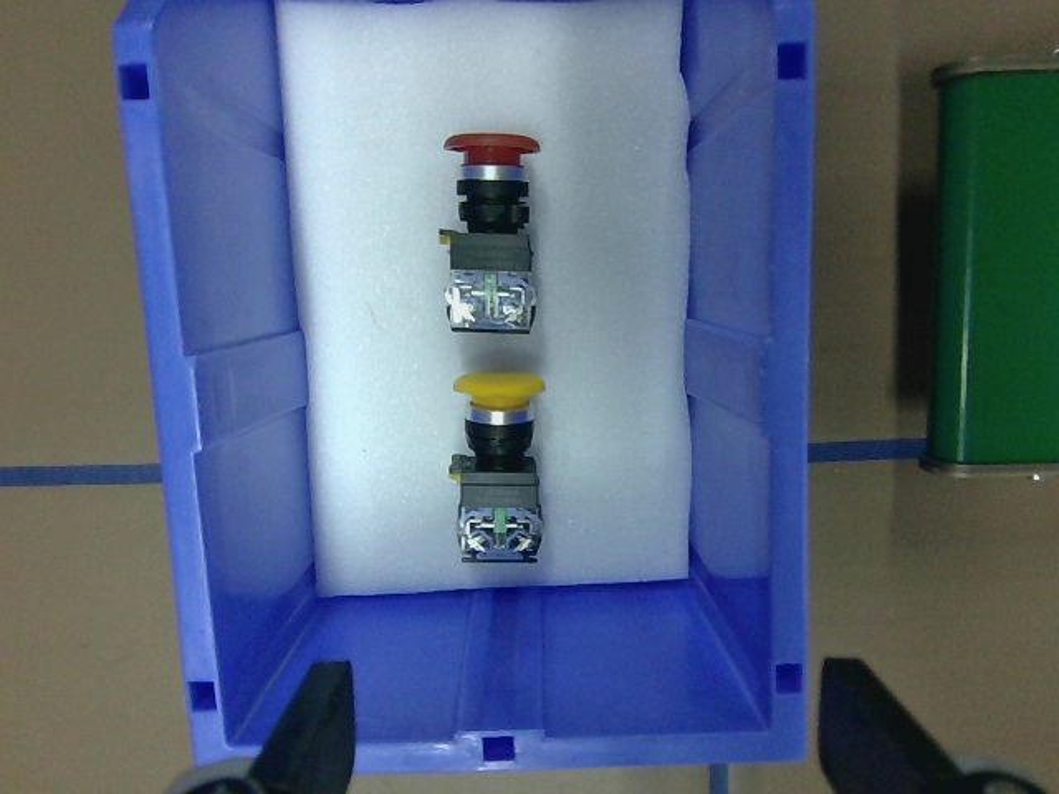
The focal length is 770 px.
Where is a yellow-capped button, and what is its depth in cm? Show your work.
Pixel: (493, 389)
Edges: (457, 391), (541, 391)
Size in pixels = 541 - 457 = 84 px
Real size ≈ 3.5 cm
Depth = focal length * real size / size in pixels = 770 * 3.5 / 84 = 32.1 cm
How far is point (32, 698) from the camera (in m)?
0.390
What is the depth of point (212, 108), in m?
0.259
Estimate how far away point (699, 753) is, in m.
0.252
